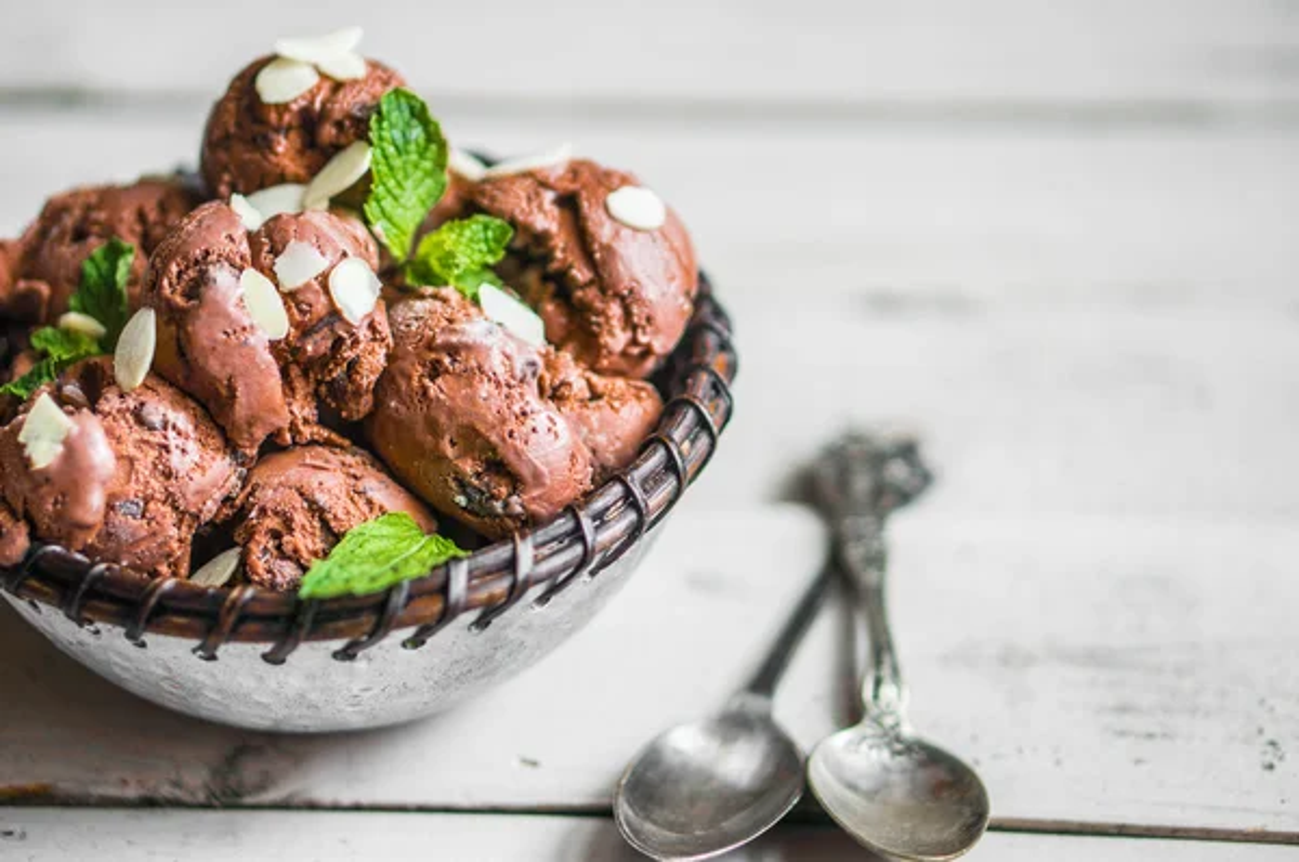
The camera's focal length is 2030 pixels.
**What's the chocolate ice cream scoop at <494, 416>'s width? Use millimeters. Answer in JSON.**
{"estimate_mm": 49}

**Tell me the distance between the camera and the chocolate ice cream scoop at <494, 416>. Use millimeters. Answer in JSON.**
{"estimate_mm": 388}

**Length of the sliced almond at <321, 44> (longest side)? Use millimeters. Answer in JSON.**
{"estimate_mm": 19}

